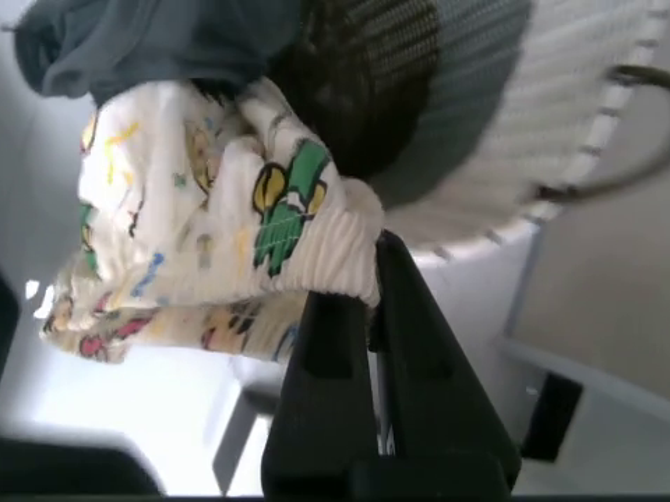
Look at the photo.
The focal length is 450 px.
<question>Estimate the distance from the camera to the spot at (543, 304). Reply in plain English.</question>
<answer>Around 0.967 m.</answer>
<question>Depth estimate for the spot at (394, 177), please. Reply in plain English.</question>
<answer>The depth is 0.555 m.</answer>
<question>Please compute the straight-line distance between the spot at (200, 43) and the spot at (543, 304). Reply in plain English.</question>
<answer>Roughly 0.946 m in a straight line.</answer>
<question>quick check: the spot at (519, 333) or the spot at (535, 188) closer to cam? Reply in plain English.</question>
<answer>Going with the spot at (535, 188).</answer>
